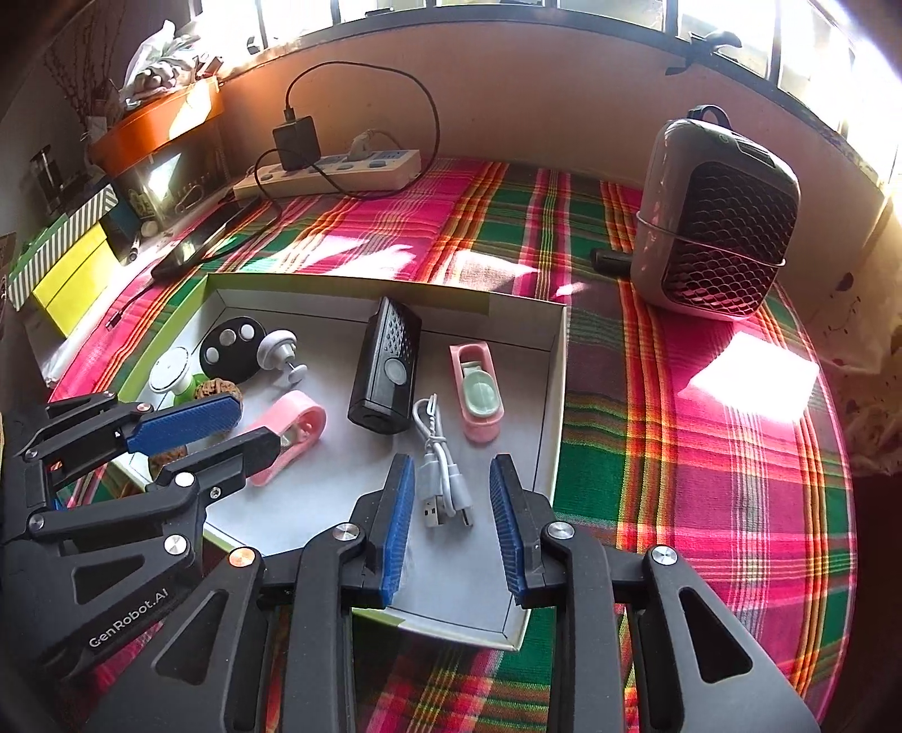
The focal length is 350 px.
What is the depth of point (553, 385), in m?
0.156
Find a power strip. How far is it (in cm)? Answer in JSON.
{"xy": [383, 169], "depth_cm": 31.1}
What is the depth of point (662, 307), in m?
0.200
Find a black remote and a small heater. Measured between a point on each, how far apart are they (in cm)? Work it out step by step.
Black remote: pixel (380, 405), depth: about 14.2 cm
Small heater: pixel (715, 220), depth: about 13.7 cm
Difference in the image plane: about 20.5 cm
Depth difference = 14.2 - 13.7 = 0.5 cm
Distance = sqrt(difference in the image plane^2 + depth difference^2) = sqrt(20.5^2 + 0.5^2) = 20.5 cm
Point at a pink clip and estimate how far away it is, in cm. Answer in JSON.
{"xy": [296, 410], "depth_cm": 14.6}
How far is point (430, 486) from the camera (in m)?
0.137
